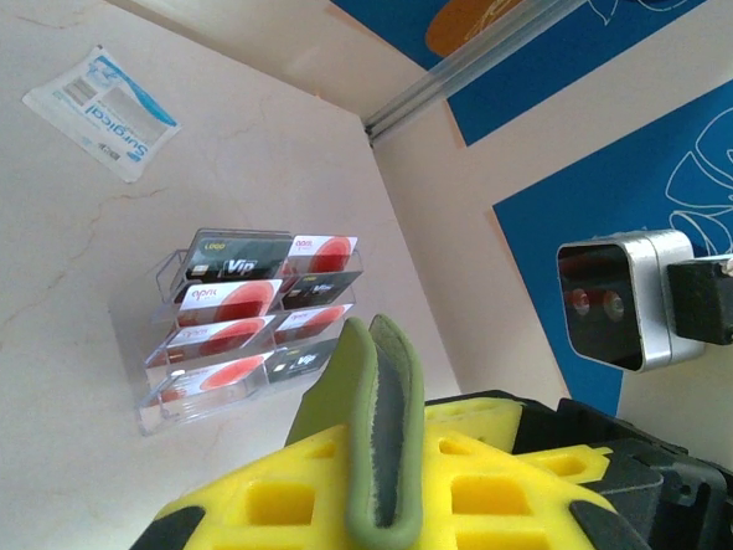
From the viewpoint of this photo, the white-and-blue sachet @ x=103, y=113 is 43.2 centimetres away.
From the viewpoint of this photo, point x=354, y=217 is 69.1 centimetres away.
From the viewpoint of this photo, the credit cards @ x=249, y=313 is 38.5 centimetres away.
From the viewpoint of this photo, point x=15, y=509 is 28.2 centimetres away.
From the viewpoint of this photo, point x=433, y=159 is 84.8 centimetres away.
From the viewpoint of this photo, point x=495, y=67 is 78.6 centimetres away.
